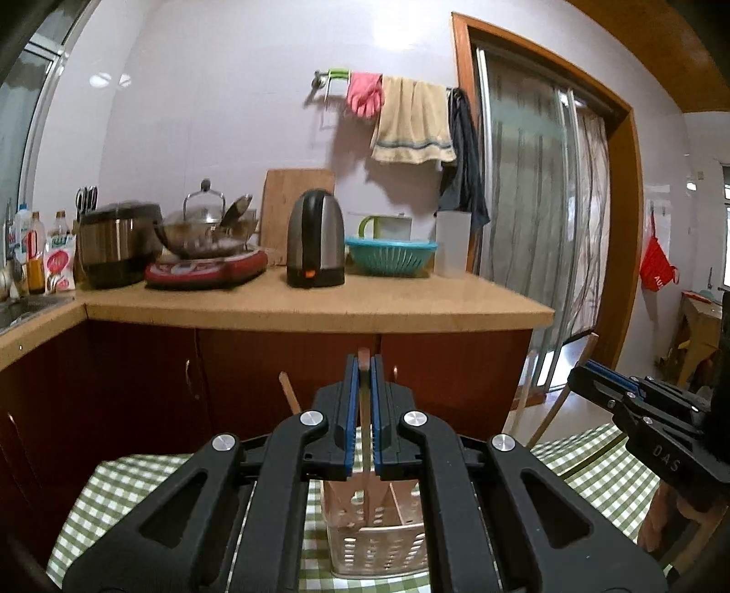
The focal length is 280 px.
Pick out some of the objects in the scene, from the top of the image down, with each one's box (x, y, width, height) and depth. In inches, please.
- pink rubber glove: [346, 73, 37, 45]; 31.5 in
- yellow towel: [371, 76, 85, 88]; 34.5 in
- wooden cutting board: [261, 169, 74, 96]; 36.9 in
- black electric kettle: [287, 189, 57, 99]; 24.8 in
- clear plastic container: [434, 211, 37, 66]; 33.1 in
- teal plastic basket: [345, 237, 93, 39]; 31.5 in
- red induction cooker: [145, 250, 123, 40]; 22.1 in

